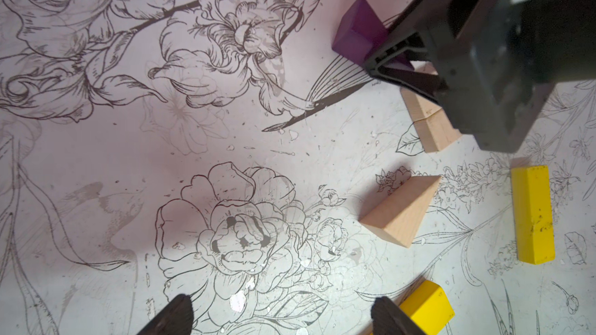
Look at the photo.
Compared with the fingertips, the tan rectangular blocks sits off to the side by 12.3cm to the right.
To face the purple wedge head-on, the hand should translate 5.0cm to the right and 10.2cm up.
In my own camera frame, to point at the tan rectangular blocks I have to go up.
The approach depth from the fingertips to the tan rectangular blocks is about 13.0cm.
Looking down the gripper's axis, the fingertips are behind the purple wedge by 12.7cm.
